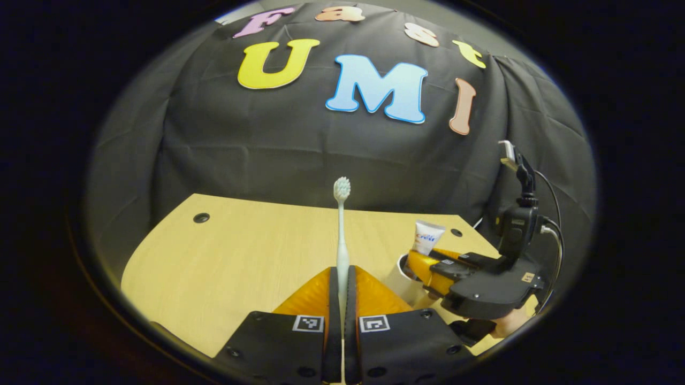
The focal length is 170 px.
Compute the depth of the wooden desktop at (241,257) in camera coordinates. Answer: roughly 348 millimeters
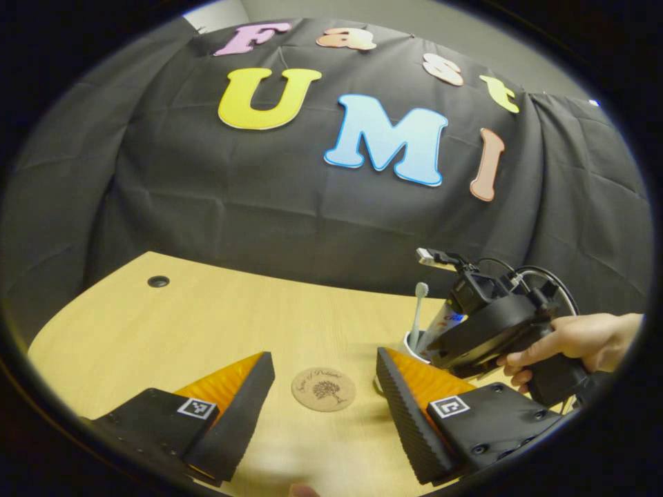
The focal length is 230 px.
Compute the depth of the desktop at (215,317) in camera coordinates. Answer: roughly 402 millimeters
